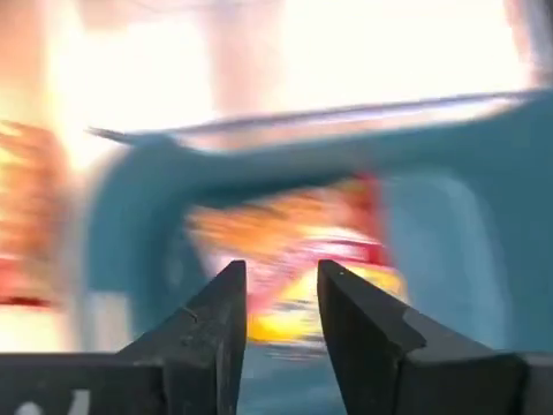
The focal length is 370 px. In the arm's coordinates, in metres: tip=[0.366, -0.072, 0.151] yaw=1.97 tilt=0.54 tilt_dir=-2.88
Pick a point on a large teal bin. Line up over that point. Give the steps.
Large teal bin: pixel (502, 182)
Spot straight below the gripper: (249, 274)
Error right in the picture ≈ 0.173 m
Error up in the picture ≈ 0.062 m
Picture right, in the arm's axes = (cos(yaw), sin(yaw)) = (cos(1.97), sin(1.97)) = (-0.389, 0.921)
Picture up, in the arm's axes = (-sin(yaw), cos(yaw)) = (-0.921, -0.389)
Move = error right × picture right + error up × picture up = 0.173 × (-0.389, 0.921) + 0.062 × (-0.921, -0.389) = (-0.124, 0.135) m
Target = tip + move = (0.366, -0.072) + (-0.124, 0.135) = (0.242, 0.063) m
Distance to move = √((-0.124)² + 0.135²) = 0.183 m
Lined up before moving (within 0.02 m)? 0.183 ≥ 0.02, so no
